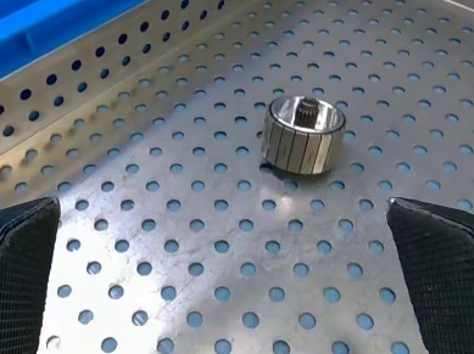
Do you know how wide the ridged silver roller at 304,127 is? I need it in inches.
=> Approximately 1.3 in.
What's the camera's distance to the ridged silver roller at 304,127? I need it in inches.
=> Approximately 8.4 in.
